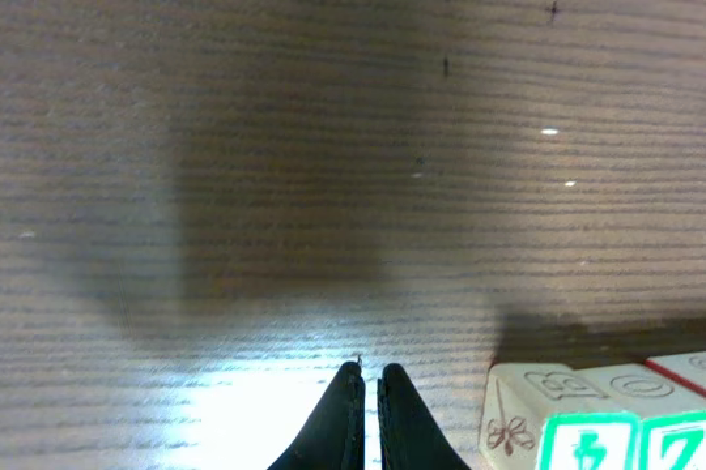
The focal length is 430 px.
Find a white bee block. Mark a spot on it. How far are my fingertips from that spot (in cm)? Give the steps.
Where the fingertips would meet: at (367, 386), depth ≈ 9.5 cm
White bee block: at (556, 424), depth ≈ 10.8 cm
Forward = object depth − fingertip depth = 10.8 − 9.5 = 1.3 cm
Right of the fingertips ≈ 4.8 cm
Down from the fingertips ≈ 1.5 cm
Distance = √(forward² + right² + down²) = √(1.3² + 4.8² + 1.5²) = 5.2 cm
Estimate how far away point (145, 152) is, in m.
0.107
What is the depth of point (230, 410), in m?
0.120
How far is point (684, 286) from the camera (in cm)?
14.8
